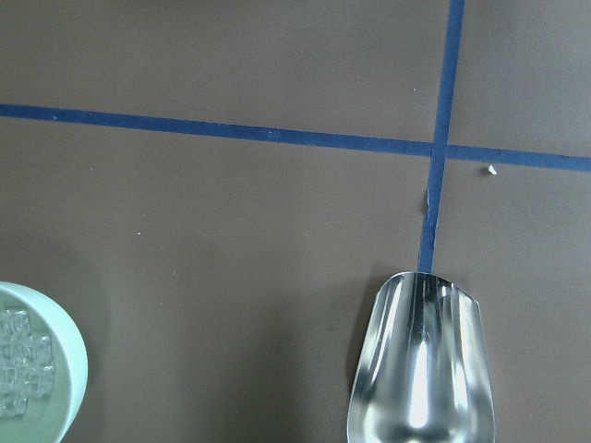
Q: Is the separation between the point at <553, 281> and the camera under 200 millimetres? True or false?
A: False
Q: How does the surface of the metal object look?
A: It is smooth and shiny, with bright and dark streaks of reflection.
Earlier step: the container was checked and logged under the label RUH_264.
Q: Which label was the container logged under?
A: The label RUH_264
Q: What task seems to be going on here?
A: It looks like a scooping task, perhaps moving the contents of a container with a scoop.
Q: Estimate depth: the point at <417, 317>.
A: About 303 millimetres
Q: The point at <479, 255> is how far from the camera?
A: About 311 millimetres
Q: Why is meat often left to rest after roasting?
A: Resting helps the meat keep more of its juices when it is cut.
Q: Would the empty metal scoop located at <421, 370> be more than 500 millimetres from the camera in this shot? True or false?
A: False
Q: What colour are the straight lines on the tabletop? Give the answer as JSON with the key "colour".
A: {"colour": "blue"}
